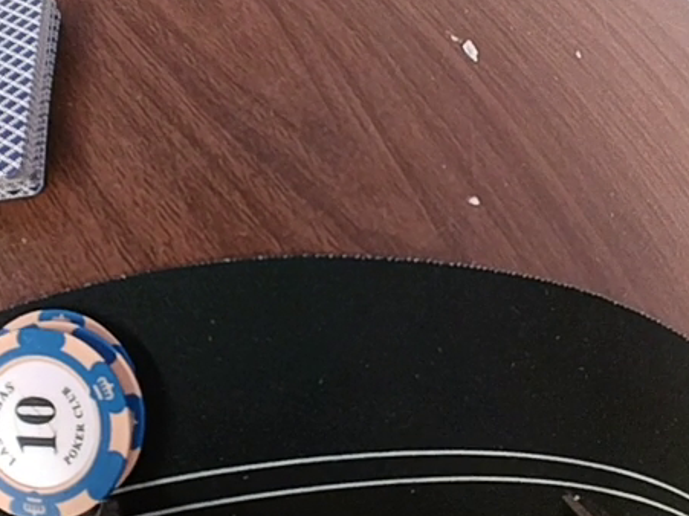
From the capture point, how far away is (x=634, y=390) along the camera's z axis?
5.05 inches

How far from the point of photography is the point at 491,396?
0.12 meters

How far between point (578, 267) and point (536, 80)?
6.5 cm

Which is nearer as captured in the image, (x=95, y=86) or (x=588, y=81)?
(x=95, y=86)

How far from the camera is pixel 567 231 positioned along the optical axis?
14.2 centimetres

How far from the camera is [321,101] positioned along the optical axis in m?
0.14

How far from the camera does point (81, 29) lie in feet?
0.42

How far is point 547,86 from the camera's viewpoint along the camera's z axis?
0.16m

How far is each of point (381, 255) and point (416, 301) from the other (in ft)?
0.05

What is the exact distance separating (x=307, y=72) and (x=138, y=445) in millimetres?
105

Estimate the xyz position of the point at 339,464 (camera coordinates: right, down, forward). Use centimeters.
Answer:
(-0.1, 4.5, 10.7)

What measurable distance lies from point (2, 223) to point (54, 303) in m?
0.03

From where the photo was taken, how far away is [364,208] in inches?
5.10

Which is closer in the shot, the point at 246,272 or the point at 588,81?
the point at 246,272

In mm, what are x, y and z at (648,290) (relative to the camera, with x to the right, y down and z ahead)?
(95, 10, 142)

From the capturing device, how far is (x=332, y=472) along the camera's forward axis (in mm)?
106

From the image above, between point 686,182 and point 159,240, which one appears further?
point 686,182

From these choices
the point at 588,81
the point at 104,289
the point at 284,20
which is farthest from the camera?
the point at 588,81

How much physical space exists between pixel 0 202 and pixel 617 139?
0.19 m

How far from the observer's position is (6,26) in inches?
4.14

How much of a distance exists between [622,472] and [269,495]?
9.5 cm

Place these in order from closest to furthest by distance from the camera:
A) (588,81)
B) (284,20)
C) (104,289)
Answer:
(104,289) → (284,20) → (588,81)

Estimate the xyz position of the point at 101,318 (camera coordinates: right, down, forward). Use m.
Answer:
(-0.053, 0.013, 0.105)
